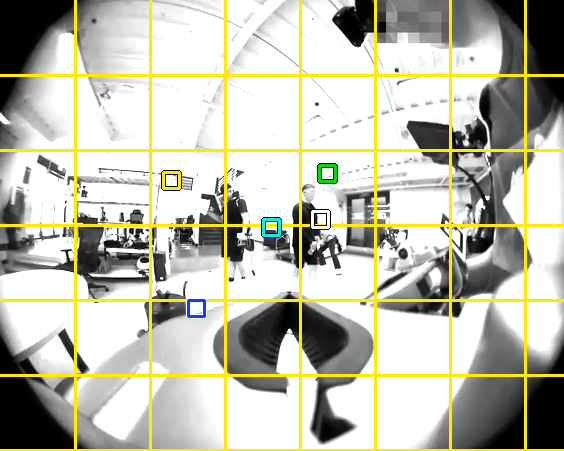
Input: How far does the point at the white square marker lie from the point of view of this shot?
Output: 4.19 metres
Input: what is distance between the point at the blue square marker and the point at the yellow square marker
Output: 3.09 metres
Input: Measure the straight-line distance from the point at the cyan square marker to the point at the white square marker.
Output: 2.09 metres
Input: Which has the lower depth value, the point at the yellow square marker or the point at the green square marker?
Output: the point at the yellow square marker
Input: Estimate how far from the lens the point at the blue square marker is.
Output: 0.42 metres
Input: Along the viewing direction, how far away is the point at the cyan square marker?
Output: 5.42 metres
